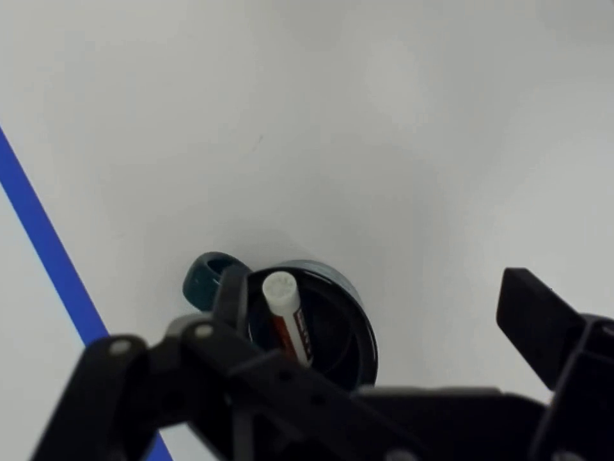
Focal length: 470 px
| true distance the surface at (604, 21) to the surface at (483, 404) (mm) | 338 |
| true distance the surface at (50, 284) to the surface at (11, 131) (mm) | 131 |
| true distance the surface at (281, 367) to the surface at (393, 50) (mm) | 304 |
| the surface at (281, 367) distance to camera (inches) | 3.7 |
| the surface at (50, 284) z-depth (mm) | 376 |
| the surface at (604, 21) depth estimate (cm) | 33.0 |
